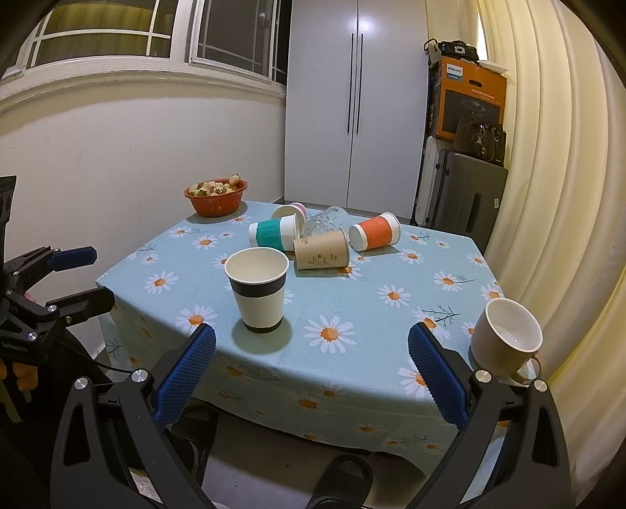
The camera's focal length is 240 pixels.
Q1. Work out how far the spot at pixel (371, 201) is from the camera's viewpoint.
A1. Roughly 169.9 cm.

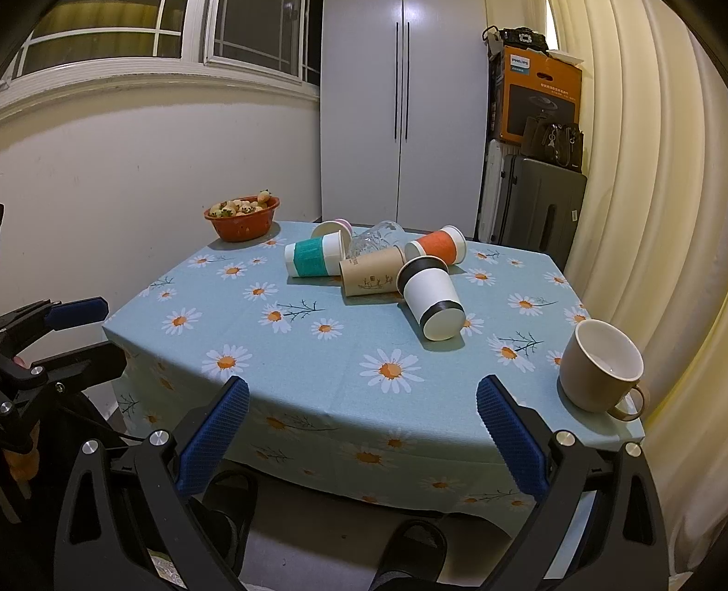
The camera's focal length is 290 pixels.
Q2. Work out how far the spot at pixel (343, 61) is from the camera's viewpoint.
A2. Roughly 126.9 cm.

